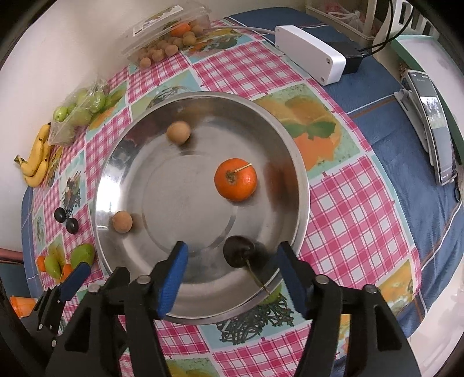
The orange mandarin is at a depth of 143 millimetres.
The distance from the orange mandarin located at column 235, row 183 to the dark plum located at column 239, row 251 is 56 millimetres.
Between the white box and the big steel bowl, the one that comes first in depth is the big steel bowl.
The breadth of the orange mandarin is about 38 millimetres.
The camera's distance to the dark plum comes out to 142 millimetres.
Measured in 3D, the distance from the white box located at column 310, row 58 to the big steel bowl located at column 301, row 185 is 183 millimetres.
